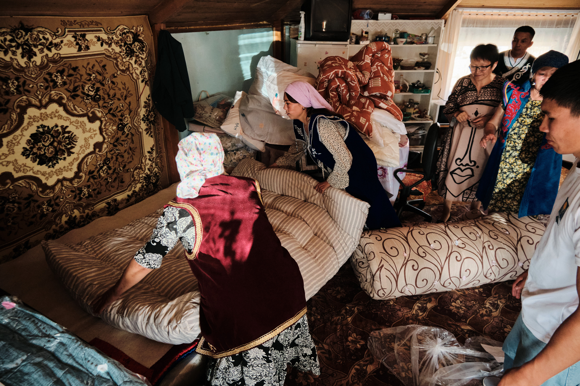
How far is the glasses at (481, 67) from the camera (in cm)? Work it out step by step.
Endpoints: (468, 67), (490, 66)
Real size ≈ 17.4 cm
Size in the image = sqrt((490 - 468)^2 + (67 - 66)^2) = 22 px
Focal length ≈ 370 px
Distance from the camera = focal length * real size / size in the image = 370 * 17.4 / 22 = 292.6 cm
